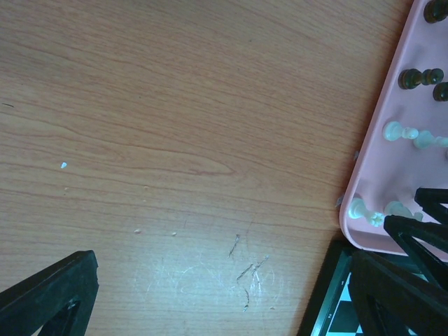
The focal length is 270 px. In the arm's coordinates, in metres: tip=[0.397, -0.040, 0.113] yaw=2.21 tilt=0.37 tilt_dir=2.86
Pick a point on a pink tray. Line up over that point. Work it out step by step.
Pink tray: pixel (390, 169)
Where the gripper would land: (181, 190)
Offset right in the image ≈ 0.177 m
Offset up in the image ≈ 0.004 m
Image right, in the arm's axes = (cos(yaw), sin(yaw)) = (cos(2.21), sin(2.21)) = (-0.597, 0.803)
Image up, in the arm's axes = (-sin(yaw), cos(yaw)) = (-0.803, -0.597)
Move = offset right × image right + offset up × image up = 0.177 × (-0.597, 0.803) + 0.004 × (-0.803, -0.597) = (-0.109, 0.140) m
Target = tip + move = (0.397, -0.040) + (-0.109, 0.140) = (0.288, 0.100) m
Length of the move = √((-0.109)² + 0.140²) = 0.177 m
Already lined up (within 0.02 m)? 0.177 ≥ 0.02, so no
